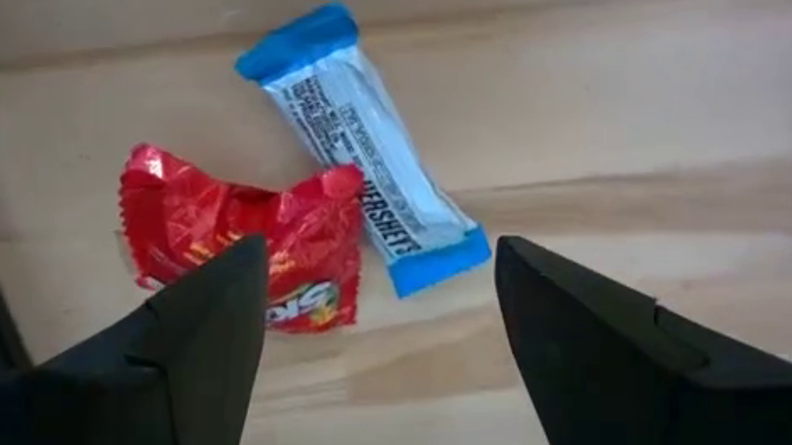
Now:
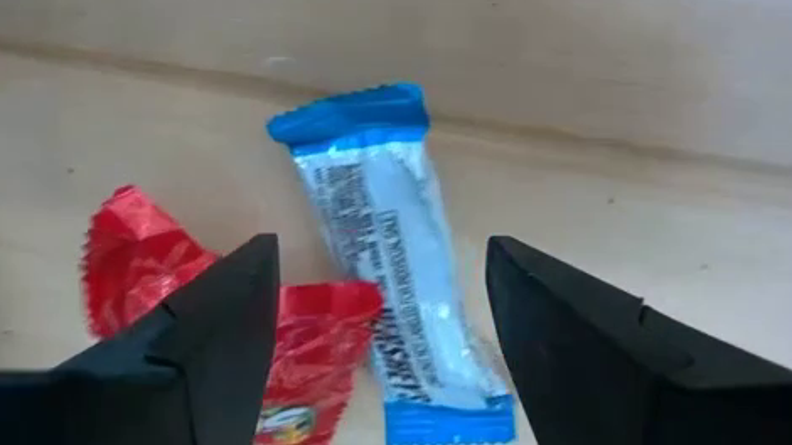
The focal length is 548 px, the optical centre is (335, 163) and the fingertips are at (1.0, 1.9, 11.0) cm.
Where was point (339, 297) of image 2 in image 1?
[328, 184]
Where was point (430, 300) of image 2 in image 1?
[398, 165]
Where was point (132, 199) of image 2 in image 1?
[147, 153]
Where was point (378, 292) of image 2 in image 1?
[357, 169]
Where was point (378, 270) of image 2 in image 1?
[352, 152]
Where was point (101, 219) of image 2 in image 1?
[128, 177]
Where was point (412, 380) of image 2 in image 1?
[402, 234]
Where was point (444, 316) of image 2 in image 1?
[412, 174]
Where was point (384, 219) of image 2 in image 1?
[344, 111]
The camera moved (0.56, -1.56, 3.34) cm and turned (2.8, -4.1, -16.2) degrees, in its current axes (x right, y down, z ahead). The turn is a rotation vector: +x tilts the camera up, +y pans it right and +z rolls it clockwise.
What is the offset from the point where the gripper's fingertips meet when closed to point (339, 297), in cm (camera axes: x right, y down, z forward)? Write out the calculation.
In image 1: (328, 184)
Lens distortion: small
Without the rotation = (328, 184) rotated by (-2.8, 4.1, 16.2) degrees = (357, 213)
Parallax in y = 213 − 297 = -84 px
Pixels from centre = 213 − 163 = 50 px
Depth = (focal length × move down − pixels from centre × move ahead) ÷ parallax = (548 × (-1.56) − 50 × 3.34) ÷ (-84) = (-854.88 − 167) ÷ (-84) = -1021.88 ÷ (-84) = 12.2 cm
Right of the camera = (x − centre x) × depth ÷ focal length = (339 − 335) × 12.2 ÷ 548 = 0.1 cm
Down from the camera = (y − centre y) × depth ÷ focal length = (297 − 163) × 12.2 ÷ 548 = 3.0 cm
Offset = (right, down, depth) − fingertips = (0.1, 3.0, 12.2) − (1.0, 1.9, 11.0) = (-0.9, 1.1, 1.2) cm
Between the fingers? maybe
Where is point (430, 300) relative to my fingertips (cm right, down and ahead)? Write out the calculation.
In image 1: (398, 165)
Lens distortion: small
Without the rotation = (398, 165) rotated by (-2.8, 4.1, 16.2) degrees = (431, 215)
Parallax in y = 215 − 300 = -85 px
Pixels from centre = 215 − 163 = 52 px
Depth = (focal length × move down − pixels from centre × move ahead) ÷ parallax = (548 × (-1.56) − 52 × 3.34) ÷ (-85) = (-854.88 − 173.68) ÷ (-85) = -1028.56 ÷ (-85) = 12.1 cm
Right of the camera = (x − centre x) × depth ÷ focal length = (430 − 335) × 12.1 ÷ 548 = 2.1 cm
Down from the camera = (y − centre y) × depth ÷ focal length = (300 − 163) × 12.1 ÷ 548 = 3.0 cm
Offset = (right, down, depth) − fingertips = (2.1, 3.0, 12.1) − (1.0, 1.9, 11.0) = (1.1, 1.1, 1.1) cm
Between the fingers? maybe
